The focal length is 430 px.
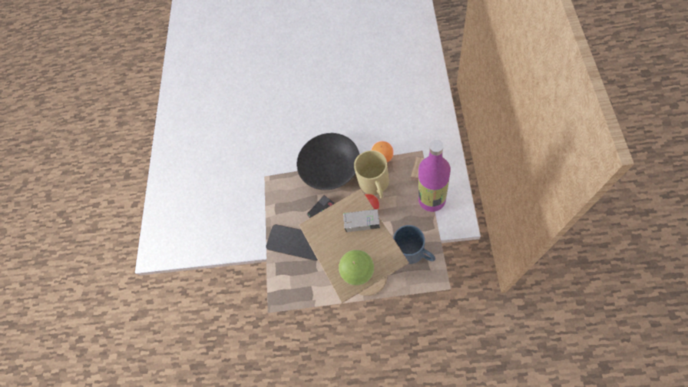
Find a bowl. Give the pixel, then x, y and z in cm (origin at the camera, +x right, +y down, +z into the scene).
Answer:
(327, 161), at (-5.0, -9.6, 129.5)

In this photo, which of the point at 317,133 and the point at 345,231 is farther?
the point at 317,133

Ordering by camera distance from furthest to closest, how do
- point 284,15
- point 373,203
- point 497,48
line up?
1. point 284,15
2. point 497,48
3. point 373,203

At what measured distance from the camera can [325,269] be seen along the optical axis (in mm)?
854

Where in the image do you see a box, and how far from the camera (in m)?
[361, 220], 0.856 m

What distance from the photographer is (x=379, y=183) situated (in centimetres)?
117.2

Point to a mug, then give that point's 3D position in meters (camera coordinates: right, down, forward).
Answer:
(412, 243), at (0.184, 0.135, 1.154)

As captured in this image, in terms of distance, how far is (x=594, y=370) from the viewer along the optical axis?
5.646 ft

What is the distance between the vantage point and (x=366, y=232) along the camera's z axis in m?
0.871

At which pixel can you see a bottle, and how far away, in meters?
(434, 178), 1.006 meters

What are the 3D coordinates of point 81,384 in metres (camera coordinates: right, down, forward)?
(-1.232, 0.897, 2.020)

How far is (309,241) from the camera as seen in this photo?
88.2cm

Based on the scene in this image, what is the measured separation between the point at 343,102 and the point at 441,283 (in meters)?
0.642

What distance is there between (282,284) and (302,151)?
39.1 centimetres

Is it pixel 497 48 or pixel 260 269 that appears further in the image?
pixel 260 269

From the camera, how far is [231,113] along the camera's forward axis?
1.430 m

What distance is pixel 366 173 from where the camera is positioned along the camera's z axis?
1.258 meters

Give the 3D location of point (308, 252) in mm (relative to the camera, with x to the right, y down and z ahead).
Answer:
(-98, 162, 1186)

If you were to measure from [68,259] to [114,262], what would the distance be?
0.275 meters

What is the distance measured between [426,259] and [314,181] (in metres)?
0.393

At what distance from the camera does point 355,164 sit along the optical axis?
1172mm
